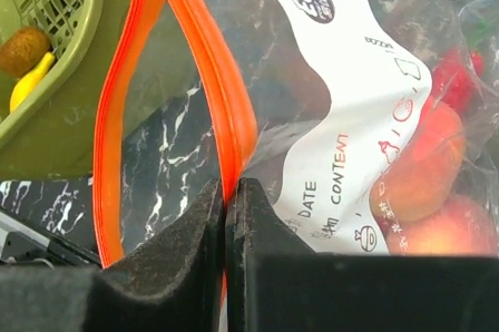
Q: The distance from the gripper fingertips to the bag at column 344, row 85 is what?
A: approx. 2.1 in
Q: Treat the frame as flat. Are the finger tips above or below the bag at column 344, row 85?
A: below
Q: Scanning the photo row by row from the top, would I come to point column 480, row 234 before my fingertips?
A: no
